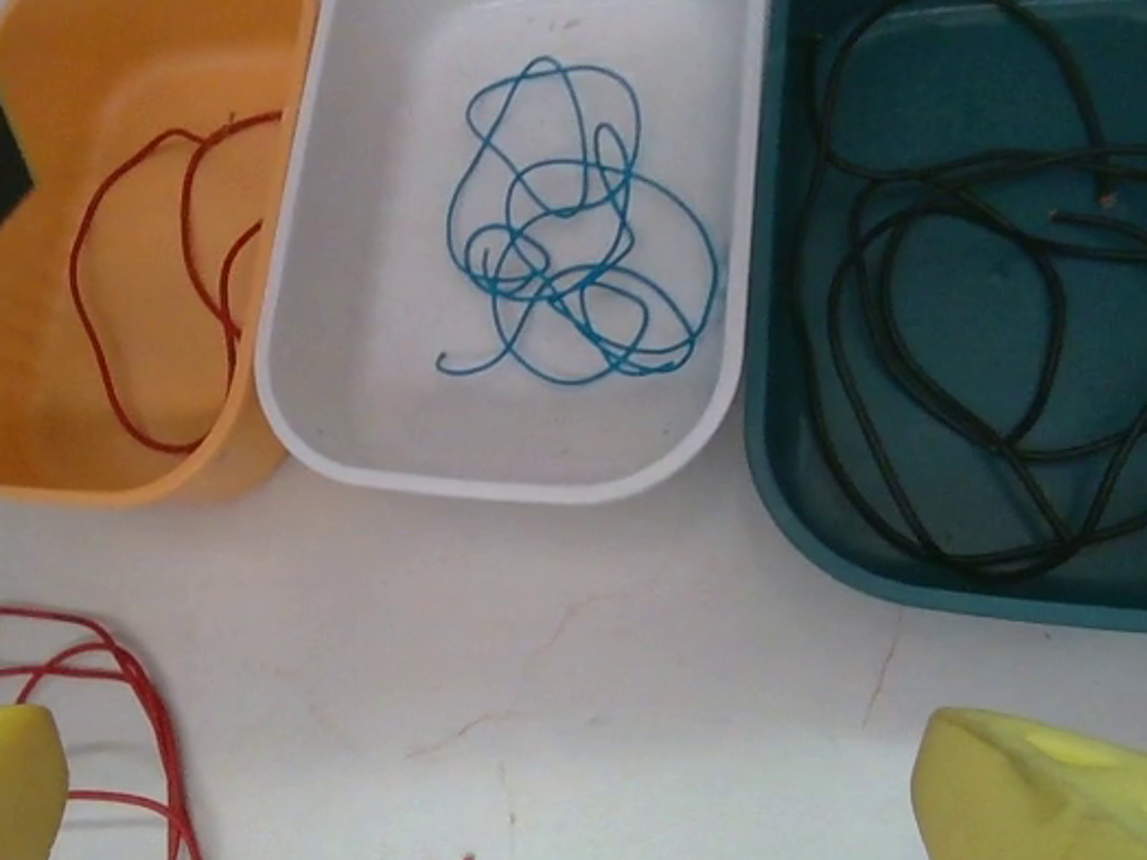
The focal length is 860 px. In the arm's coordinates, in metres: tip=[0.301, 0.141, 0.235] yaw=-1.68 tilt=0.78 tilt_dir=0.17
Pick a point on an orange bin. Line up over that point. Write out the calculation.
Orange bin: pixel (138, 40)
Where the gripper would land: (655, 707)
Gap right in the picture ≈ -0.227 m
Gap up in the picture ≈ 0.305 m
Picture right, in the arm's axes = (cos(yaw), sin(yaw)) = (cos(-1.68), sin(-1.68)) = (-0.109, -0.994)
Picture up, in the arm's axes = (-sin(yaw), cos(yaw)) = (0.994, -0.109)
Move = gap right · picture right + gap up · picture up = -0.227 · (-0.109, -0.994) + 0.305 · (0.994, -0.109) = (0.328, 0.192) m
Target = tip + move = (0.301, 0.141) + (0.328, 0.192) = (0.629, 0.333) m
Distance to move = √(0.328² + 0.192²) = 0.380 m
Lined up before moving (within 0.02 m)? 0.380 ≥ 0.02, so no
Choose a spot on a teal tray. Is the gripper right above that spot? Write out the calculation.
Teal tray: pixel (951, 84)
Where the gripper would land: (655, 707)
Gap right in the picture ≈ 0.121 m
Gap up in the picture ≈ 0.225 m
Picture right, in the arm's axes = (cos(yaw), sin(yaw)) = (cos(-1.68), sin(-1.68)) = (-0.109, -0.994)
Picture up, in the arm's axes = (-sin(yaw), cos(yaw)) = (0.994, -0.109)
Move = gap right · picture right + gap up · picture up = 0.121 · (-0.109, -0.994) + 0.225 · (0.994, -0.109) = (0.210, -0.145) m
Target = tip + move = (0.301, 0.141) + (0.210, -0.145) = (0.511, -0.004) m
Distance to move = √(0.210² + (-0.145)²) = 0.255 m
Lined up (within 0.02 m)? 0.255 ≥ 0.02, so no
